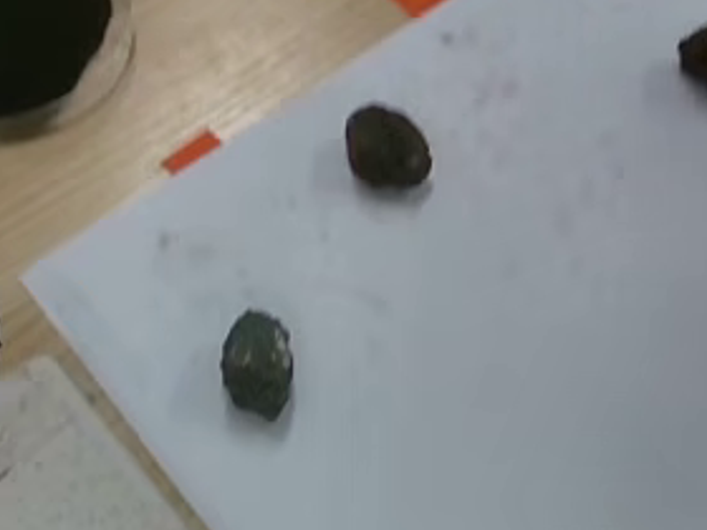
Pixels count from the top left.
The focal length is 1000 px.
please estimate depth for the spot at <405, 394>
Report lengths in cm. Round it. It's about 28 centimetres away.
Estimate the distance from the camera to the spot at <342, 21>. Report lengths in cm. Round it. Approximately 35 centimetres.
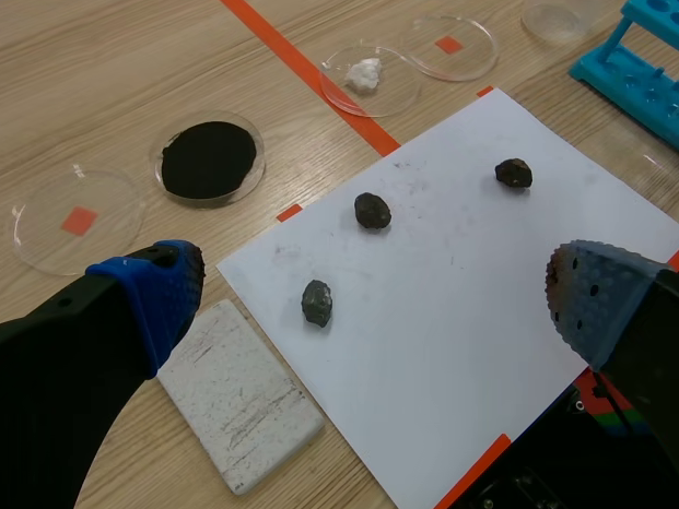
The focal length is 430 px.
please estimate depth for the spot at <1, 151>
Report lengths in cm. Round it. It's about 34 centimetres away.
Estimate the distance from the camera to the spot at <496, 118>. Report lengths in cm. Round it. Approximately 38 centimetres.
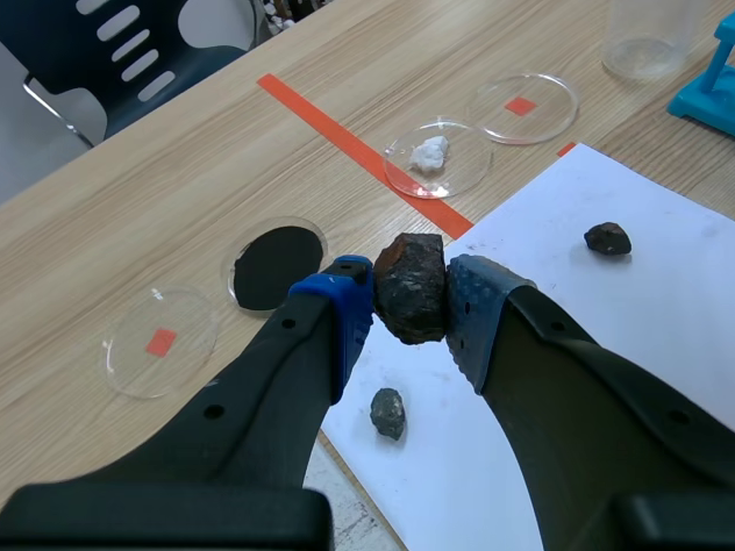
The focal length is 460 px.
please estimate depth for the spot at <154, 243>
Report lengths in cm. Round it. It's about 41 centimetres away.
Estimate the distance from the camera to the spot at <38, 442>. Report lengths in cm. Round it. Approximately 32 centimetres.
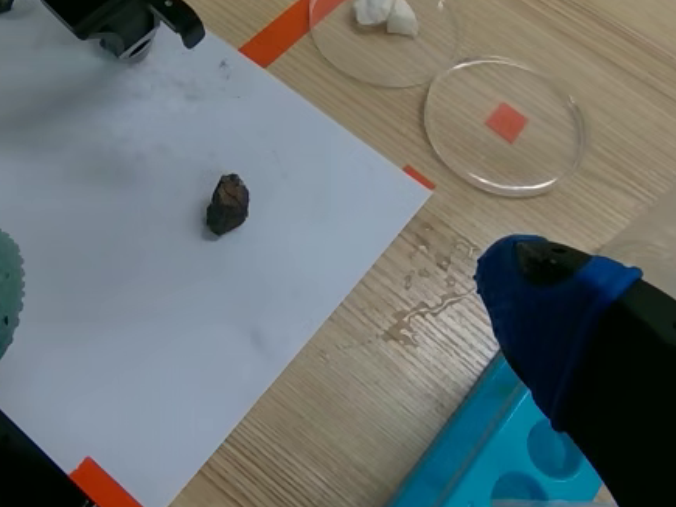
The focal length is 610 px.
please estimate depth for the spot at <516, 506>
Report lengths in cm. Round it. It's about 25 centimetres away.
Estimate the distance from the camera to the spot at <648, 504>. Report lengths in cm. Round it. Approximately 8 centimetres.
